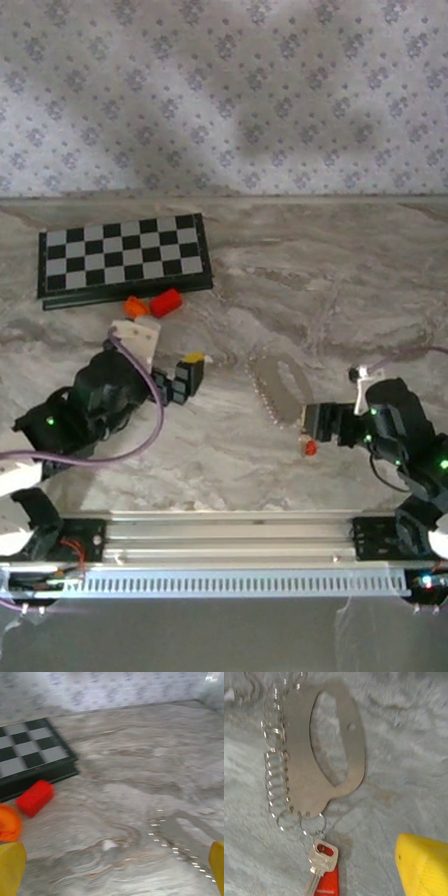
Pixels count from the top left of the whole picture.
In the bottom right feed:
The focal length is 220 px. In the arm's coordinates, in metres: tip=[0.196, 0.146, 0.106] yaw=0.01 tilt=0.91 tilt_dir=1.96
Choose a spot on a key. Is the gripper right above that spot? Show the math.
Key: at (318, 861)
Going straight down, the gripper lands at: (360, 848)
Offset right in the image ≈ -0.036 m
Offset up in the image ≈ -0.010 m
Image right, in the arm's axes = (cos(yaw), sin(yaw)) = (cos(0.01), sin(0.01)) = (1.000, 0.010)
Image up, in the arm's axes = (-sin(yaw), cos(yaw)) = (-0.010, 1.000)
Move = offset right · image right + offset up · image up = -0.036 · (1.000, 0.010) + (-0.010) · (-0.010, 1.000) = (-0.036, -0.010) m
Target = tip + move = (0.196, 0.146) + (-0.036, -0.010) = (0.160, 0.136) m
Length of the move = √((-0.036)² + (-0.010)²) = 0.037 m
Lined up (within 0.02 m)? 0.037 ≥ 0.02, so no
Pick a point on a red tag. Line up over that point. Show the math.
Red tag: at (327, 886)
Going straight down, the gripper lands at: (360, 848)
Offset right in the image ≈ -0.029 m
Offset up in the image ≈ -0.028 m
Image right, in the arm's axes = (cos(yaw), sin(yaw)) = (cos(0.01), sin(0.01)) = (1.000, 0.010)
Image up, in the arm's axes = (-sin(yaw), cos(yaw)) = (-0.010, 1.000)
Move = offset right · image right + offset up · image up = -0.029 · (1.000, 0.010) + (-0.028) · (-0.010, 1.000) = (-0.029, -0.028) m
Target = tip + move = (0.196, 0.146) + (-0.029, -0.028) = (0.167, 0.118) m
Length of the move = √((-0.029)² + (-0.028)²) = 0.040 m
Lined up before moving (within 0.02 m)? 0.040 ≥ 0.02, so no
